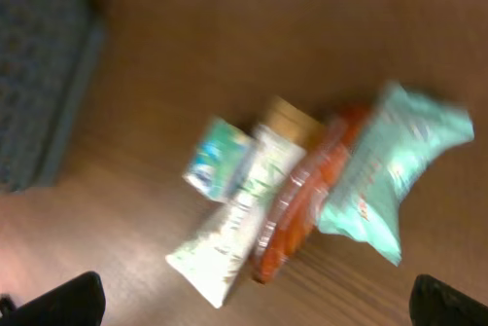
To move the view from the teal packet at (390, 175) over to the orange-red packet at (302, 203), should the frame pan left or right?
[a] left
[b] right
-> a
If a scanner bar swept this photo starting at its right side, which would it pass over sooner, the tube or the teal packet at (390, 175)?
[a] the teal packet
[b] the tube
-> a
Scrolling through this picture from its lower end, which of the teal packet at (390, 175) or the tube do you come across first?
[a] the teal packet
[b] the tube
-> b
